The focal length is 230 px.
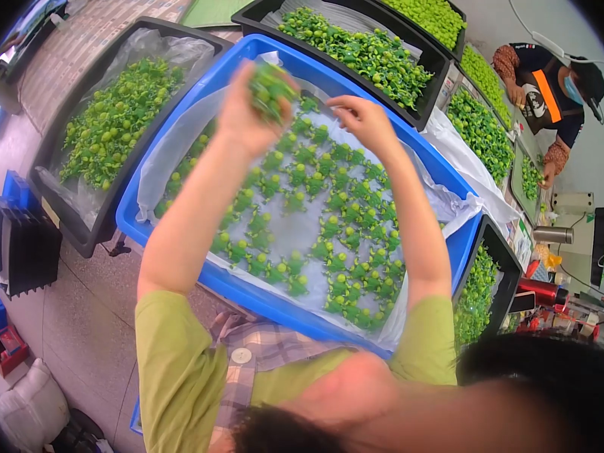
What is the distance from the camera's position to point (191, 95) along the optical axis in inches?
11.32

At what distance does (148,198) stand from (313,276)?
316mm

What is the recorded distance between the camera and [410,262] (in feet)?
1.058

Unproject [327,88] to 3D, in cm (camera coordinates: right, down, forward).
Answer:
(4.7, -25.2, 36.9)

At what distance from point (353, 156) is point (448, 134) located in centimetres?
23.4

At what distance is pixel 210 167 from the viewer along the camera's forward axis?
232 mm

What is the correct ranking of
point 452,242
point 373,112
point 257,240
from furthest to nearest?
point 452,242
point 257,240
point 373,112

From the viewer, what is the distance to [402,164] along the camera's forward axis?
292 mm

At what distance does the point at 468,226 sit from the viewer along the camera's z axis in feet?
1.372

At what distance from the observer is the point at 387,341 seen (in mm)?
398

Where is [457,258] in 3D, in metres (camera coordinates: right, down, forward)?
(0.340, 0.065, 0.422)

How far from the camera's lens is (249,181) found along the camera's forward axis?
1.256ft

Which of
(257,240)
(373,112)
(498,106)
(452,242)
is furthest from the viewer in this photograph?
(498,106)

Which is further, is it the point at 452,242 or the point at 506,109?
the point at 506,109

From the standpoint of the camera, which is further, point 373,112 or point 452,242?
point 452,242

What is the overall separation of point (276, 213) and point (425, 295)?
10.95 inches

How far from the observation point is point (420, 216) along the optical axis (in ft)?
0.990

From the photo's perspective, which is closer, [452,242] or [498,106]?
[452,242]

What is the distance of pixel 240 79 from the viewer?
21.6 cm

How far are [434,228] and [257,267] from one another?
289 millimetres

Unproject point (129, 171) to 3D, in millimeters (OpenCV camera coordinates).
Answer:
(-258, -86, 271)

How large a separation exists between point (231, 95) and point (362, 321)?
1.419 ft

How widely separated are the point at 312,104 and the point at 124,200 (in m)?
0.363
